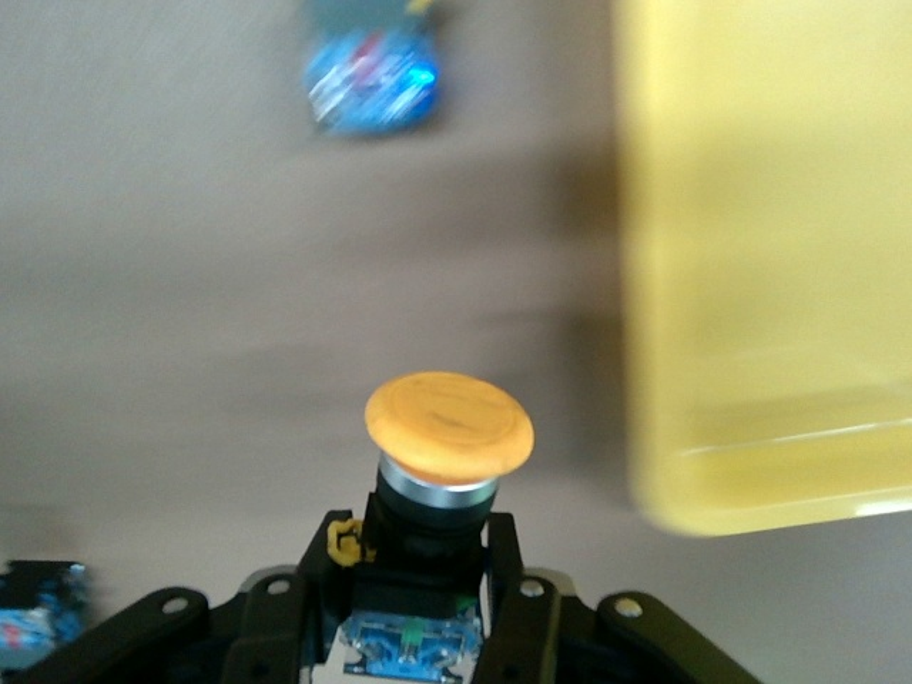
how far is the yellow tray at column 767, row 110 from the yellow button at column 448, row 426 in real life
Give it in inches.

approx 6.4 inches

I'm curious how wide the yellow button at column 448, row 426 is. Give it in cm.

Best guess: 3.9 centimeters.

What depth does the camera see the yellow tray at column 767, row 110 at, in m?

0.192 meters from the camera.

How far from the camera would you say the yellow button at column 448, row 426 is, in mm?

About 126 millimeters from the camera.

